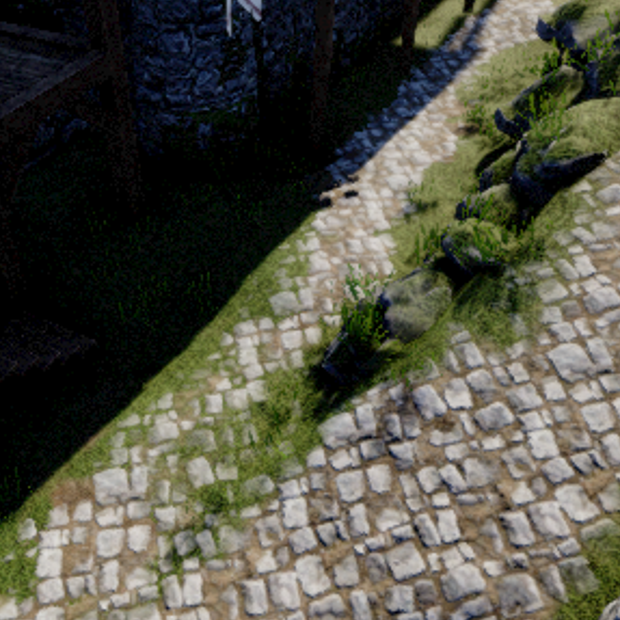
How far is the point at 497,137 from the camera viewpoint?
47.2ft

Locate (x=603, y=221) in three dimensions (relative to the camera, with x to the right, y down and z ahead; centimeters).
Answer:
(384, -113, 995)

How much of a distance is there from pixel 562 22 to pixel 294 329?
922 centimetres

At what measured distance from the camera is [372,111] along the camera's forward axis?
15445 mm

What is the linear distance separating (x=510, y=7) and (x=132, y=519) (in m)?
16.9

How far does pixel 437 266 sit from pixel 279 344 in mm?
2514

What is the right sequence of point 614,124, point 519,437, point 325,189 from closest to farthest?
point 519,437
point 614,124
point 325,189

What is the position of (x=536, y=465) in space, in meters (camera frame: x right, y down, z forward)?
(2.41, 1.72, 7.78)

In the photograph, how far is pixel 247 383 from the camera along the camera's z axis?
9.38 metres

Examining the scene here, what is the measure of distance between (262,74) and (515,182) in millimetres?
6070

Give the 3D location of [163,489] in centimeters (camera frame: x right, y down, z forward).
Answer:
(-177, 216, 797)

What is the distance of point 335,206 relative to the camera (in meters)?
12.4

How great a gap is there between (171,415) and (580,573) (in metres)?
4.96

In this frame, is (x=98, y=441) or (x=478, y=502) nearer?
(x=478, y=502)

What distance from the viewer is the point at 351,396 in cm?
877

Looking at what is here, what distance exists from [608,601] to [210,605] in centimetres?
382

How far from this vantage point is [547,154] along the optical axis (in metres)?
10.8

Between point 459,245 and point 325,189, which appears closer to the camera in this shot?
point 459,245

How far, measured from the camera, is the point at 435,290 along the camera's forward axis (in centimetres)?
959

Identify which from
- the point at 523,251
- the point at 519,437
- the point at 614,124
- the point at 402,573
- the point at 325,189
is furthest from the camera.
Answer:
the point at 325,189

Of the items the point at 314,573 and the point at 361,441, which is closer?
the point at 314,573

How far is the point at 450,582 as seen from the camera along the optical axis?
7.05 metres

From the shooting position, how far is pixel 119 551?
24.1 feet
